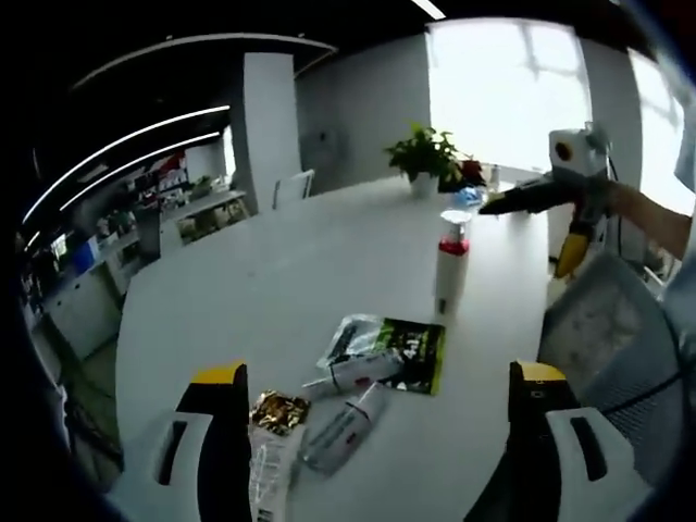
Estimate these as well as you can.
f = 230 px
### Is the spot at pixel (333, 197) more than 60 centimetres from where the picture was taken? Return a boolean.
True

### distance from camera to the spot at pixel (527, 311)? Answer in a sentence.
Its depth is about 33.5 centimetres.

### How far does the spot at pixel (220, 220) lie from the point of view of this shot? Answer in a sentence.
I'd say 342.1 centimetres.

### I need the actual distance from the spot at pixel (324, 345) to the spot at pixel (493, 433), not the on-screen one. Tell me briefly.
About 25.6 centimetres apart.

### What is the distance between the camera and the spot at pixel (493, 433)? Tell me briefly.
17.7 centimetres from the camera.

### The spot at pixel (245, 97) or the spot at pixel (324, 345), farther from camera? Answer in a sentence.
The spot at pixel (245, 97) is more distant.

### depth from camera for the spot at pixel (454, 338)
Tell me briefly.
Somewhere near 31.2 centimetres.

